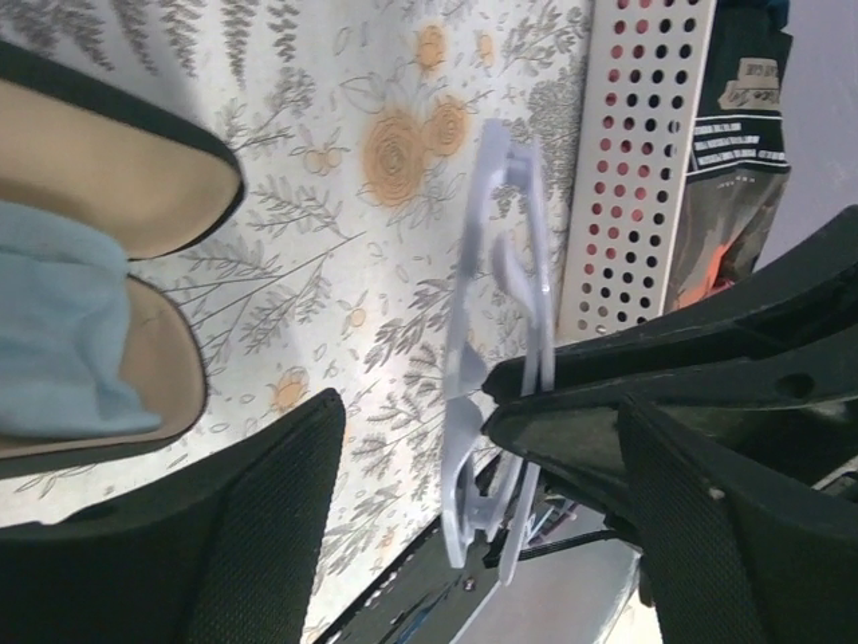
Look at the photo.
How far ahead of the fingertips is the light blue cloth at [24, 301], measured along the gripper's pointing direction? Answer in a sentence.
Ignoring sideways offset, the light blue cloth at [24, 301] is ahead of the fingertips along the tool axis by 0.8 in.
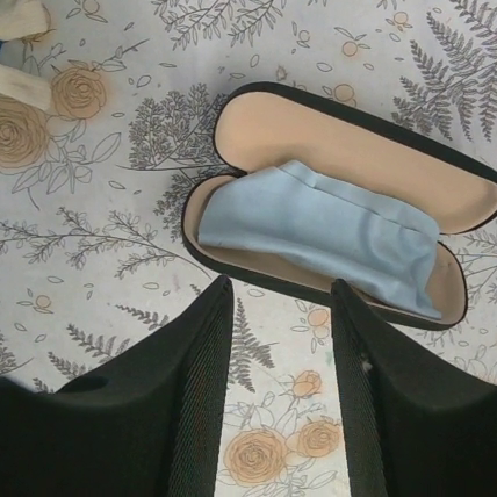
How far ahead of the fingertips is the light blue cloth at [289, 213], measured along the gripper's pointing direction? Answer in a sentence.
Ignoring sideways offset, the light blue cloth at [289, 213] is ahead of the fingertips along the tool axis by 3.6 in.
